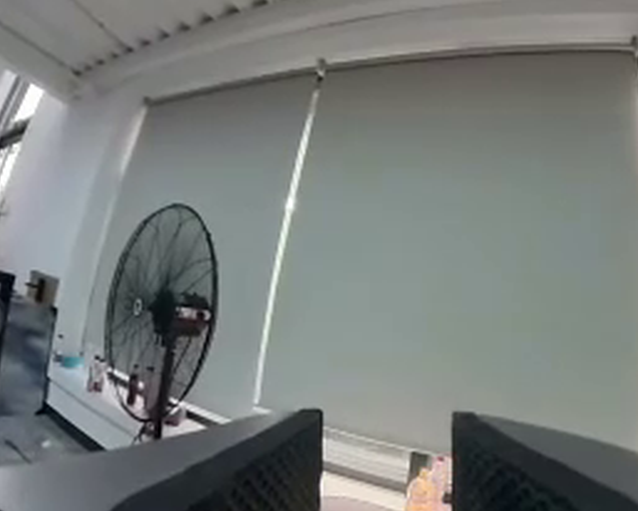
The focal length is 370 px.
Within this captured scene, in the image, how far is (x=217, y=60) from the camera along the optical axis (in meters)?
2.40

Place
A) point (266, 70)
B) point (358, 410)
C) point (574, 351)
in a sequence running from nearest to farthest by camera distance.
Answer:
point (574, 351) → point (358, 410) → point (266, 70)

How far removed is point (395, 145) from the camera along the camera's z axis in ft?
5.77

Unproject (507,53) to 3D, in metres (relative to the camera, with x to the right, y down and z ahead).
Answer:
(0.928, -1.031, 1.567)

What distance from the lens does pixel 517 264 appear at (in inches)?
54.29

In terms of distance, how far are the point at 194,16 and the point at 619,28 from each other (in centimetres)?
259.4

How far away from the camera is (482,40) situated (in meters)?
1.59

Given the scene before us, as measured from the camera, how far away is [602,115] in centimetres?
129.3

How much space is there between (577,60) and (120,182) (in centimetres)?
324.2

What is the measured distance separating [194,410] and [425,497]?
135.0cm

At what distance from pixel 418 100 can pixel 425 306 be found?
103.9 cm

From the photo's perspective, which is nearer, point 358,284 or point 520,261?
point 520,261

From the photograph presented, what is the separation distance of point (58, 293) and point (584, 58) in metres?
3.74

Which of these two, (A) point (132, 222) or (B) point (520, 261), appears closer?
(B) point (520, 261)

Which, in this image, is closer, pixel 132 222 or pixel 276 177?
pixel 276 177

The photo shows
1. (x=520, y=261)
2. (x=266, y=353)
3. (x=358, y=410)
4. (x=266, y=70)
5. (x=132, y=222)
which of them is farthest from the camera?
(x=132, y=222)

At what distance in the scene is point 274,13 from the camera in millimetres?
2020

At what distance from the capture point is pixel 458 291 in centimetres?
147.8

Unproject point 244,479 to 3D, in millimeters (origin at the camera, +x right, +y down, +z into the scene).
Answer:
(-19, 54, 85)

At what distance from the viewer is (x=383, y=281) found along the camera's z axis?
1.65 m

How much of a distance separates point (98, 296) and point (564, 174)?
313.0 centimetres

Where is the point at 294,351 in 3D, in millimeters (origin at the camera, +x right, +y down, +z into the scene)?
(-125, 460, 1798)

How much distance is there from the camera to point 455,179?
5.177 ft
